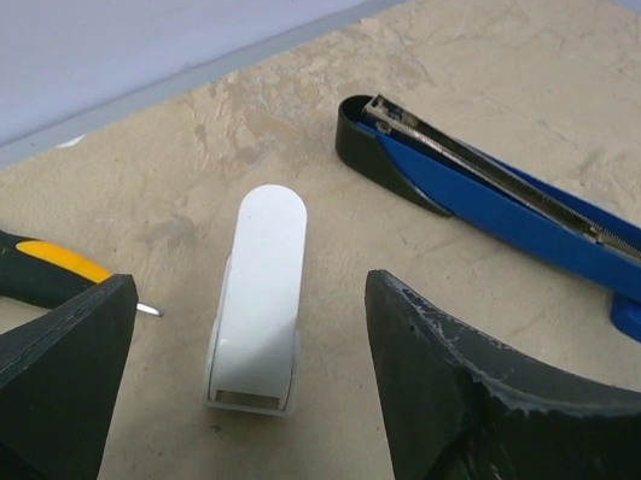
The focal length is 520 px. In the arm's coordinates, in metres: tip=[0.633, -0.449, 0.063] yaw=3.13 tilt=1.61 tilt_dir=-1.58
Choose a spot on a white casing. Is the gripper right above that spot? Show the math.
White casing: at (260, 287)
Where the gripper would land: (250, 288)
Offset right in the picture ≈ 0.003 m
Offset up in the picture ≈ 0.000 m
Picture right, in the arm's axes = (cos(yaw), sin(yaw)) = (cos(3.13), sin(3.13)) = (-1.000, 0.012)
Picture up, in the arm's axes = (-sin(yaw), cos(yaw)) = (-0.012, -1.000)
Move = offset right · picture right + offset up · picture up = 0.003 · (-1.000, 0.012) + 0.000 · (-0.012, -1.000) = (-0.003, 0.000) m
New position = tip + move = (0.633, -0.449) + (-0.003, 0.000) = (0.630, -0.449) m
Length of the move = √((-0.003)² + 0.000²) = 0.003 m
Lined up (within 0.02 m)? 0.003 < 0.02, so yes
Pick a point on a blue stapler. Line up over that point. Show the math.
Blue stapler: at (531, 217)
Where the gripper would land: (250, 288)
Offset right in the picture ≈ 0.109 m
Offset up in the picture ≈ 0.049 m
Picture right, in the arm's axes = (cos(yaw), sin(yaw)) = (cos(3.13), sin(3.13)) = (-1.000, 0.012)
Picture up, in the arm's axes = (-sin(yaw), cos(yaw)) = (-0.012, -1.000)
Move = offset right · picture right + offset up · picture up = 0.109 · (-1.000, 0.012) + 0.049 · (-0.012, -1.000) = (-0.110, -0.048) m
New position = tip + move = (0.633, -0.449) + (-0.110, -0.048) = (0.523, -0.497) m
Length of the move = √((-0.110)² + (-0.048)²) = 0.120 m
Already lined up (within 0.02 m)? 0.120 ≥ 0.02, so no
